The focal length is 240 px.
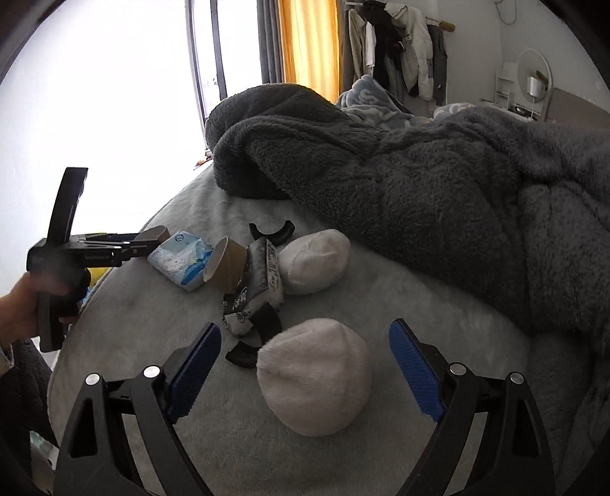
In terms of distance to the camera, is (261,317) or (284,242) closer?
(261,317)

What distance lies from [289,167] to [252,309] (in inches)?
6.96

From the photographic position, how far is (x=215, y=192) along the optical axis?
373mm

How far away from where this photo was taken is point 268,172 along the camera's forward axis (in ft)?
0.901

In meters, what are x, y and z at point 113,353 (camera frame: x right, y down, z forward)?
(-0.168, 0.084, 0.142)

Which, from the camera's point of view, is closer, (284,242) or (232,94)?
(284,242)

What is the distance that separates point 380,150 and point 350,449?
0.323 metres

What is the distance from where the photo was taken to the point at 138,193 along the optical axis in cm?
122.9

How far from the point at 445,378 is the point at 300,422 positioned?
7.7 cm

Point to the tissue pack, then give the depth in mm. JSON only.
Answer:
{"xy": [183, 260], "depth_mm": 214}

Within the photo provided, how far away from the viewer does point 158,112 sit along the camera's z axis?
127.3 centimetres

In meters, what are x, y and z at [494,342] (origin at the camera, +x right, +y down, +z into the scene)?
(0.169, 0.075, 0.146)

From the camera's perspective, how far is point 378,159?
27.3 cm

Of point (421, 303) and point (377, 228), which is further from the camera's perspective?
point (377, 228)

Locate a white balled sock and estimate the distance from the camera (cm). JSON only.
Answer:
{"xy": [317, 376], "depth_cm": 10.8}

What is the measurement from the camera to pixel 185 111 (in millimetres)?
1619

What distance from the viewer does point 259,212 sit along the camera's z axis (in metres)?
0.321

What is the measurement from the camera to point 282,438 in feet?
0.362

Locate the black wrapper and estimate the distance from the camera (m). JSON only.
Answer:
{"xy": [256, 290], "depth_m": 0.152}

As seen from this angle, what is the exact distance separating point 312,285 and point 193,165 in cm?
219.2
